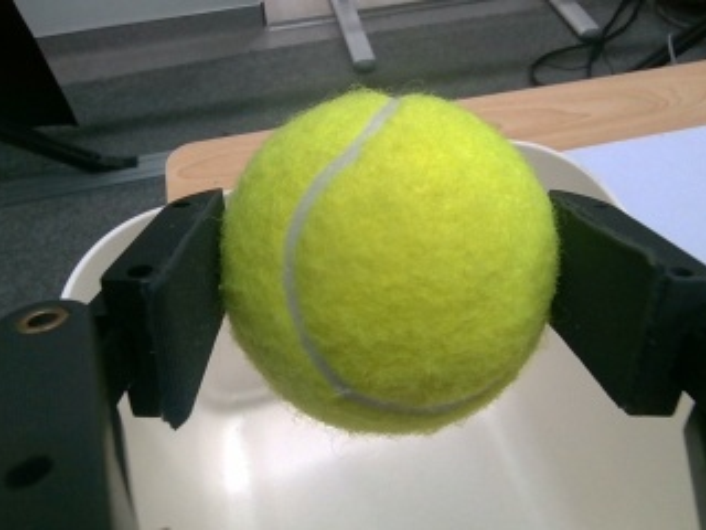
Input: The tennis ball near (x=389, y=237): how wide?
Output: 0.069 m
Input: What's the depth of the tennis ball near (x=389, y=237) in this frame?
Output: 0.083 m
